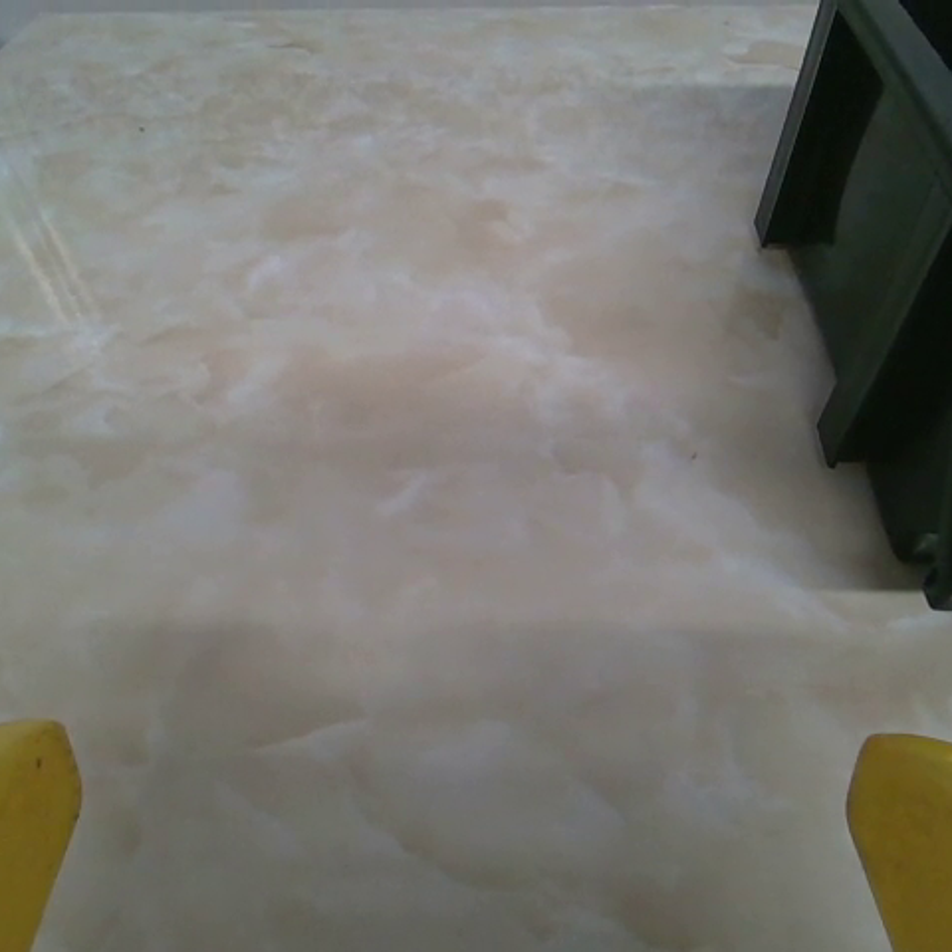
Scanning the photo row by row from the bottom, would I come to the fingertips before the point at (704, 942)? no
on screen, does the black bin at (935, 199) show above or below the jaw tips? above
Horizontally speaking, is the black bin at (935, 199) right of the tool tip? yes
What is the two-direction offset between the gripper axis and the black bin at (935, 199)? right by 3.5 inches, then up by 2.2 inches
